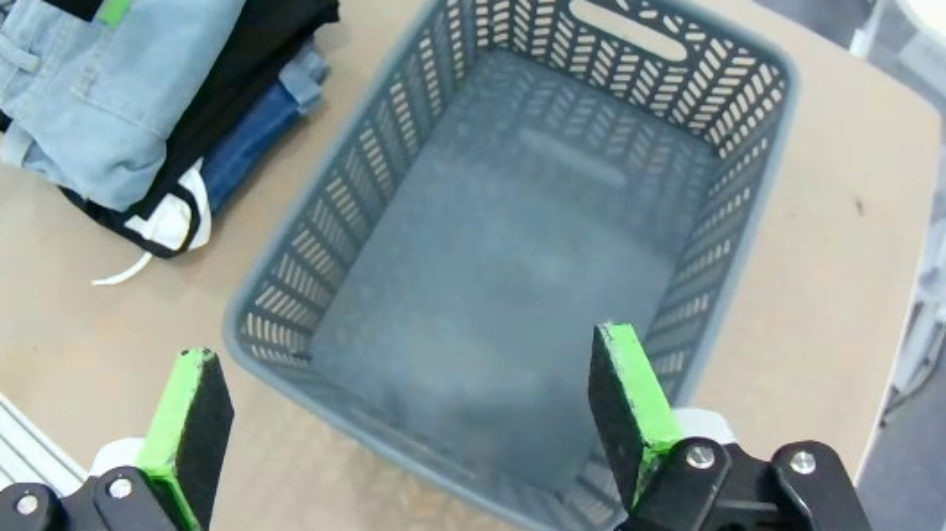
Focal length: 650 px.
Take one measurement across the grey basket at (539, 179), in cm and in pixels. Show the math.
Actual span ≈ 22.1 cm
Edges: (352, 123), (716, 329)
Span in pixels = sqrt((716 - 352)^2 + (329 - 123)^2) = 418 px
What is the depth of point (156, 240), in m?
0.42
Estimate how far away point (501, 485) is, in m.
0.34
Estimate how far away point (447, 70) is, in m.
0.45
